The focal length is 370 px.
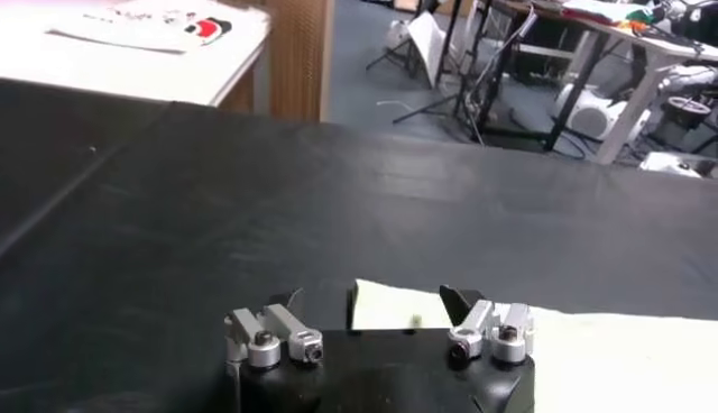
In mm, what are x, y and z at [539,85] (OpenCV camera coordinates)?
(1650, -1117, 3364)

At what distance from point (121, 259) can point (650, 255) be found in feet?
1.350

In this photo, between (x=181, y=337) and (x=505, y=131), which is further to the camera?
(x=505, y=131)

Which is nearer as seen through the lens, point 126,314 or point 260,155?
point 126,314

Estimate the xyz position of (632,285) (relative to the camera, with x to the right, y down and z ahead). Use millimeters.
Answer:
(213, 61, 284)

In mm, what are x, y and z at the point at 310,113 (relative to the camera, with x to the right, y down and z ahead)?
(-119, -227, 894)

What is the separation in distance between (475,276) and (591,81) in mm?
3258

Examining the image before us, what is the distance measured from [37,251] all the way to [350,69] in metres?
3.029

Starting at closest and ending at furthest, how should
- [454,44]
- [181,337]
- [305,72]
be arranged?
[181,337] → [305,72] → [454,44]

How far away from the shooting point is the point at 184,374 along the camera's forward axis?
18.2 cm

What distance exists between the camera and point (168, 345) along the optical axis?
19.2 cm

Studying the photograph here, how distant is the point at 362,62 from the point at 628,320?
3.262 meters

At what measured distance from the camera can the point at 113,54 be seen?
1.643 ft

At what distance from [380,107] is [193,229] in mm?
2348

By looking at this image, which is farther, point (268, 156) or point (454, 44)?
point (454, 44)

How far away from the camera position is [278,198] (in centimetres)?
30.3

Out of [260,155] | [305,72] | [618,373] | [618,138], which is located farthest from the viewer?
[618,138]

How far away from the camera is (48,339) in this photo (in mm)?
185

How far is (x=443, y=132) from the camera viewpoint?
2251mm

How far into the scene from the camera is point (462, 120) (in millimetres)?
2412

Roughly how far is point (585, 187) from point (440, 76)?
283.8cm

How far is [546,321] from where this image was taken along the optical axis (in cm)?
24.1

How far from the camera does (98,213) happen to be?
25.9 cm
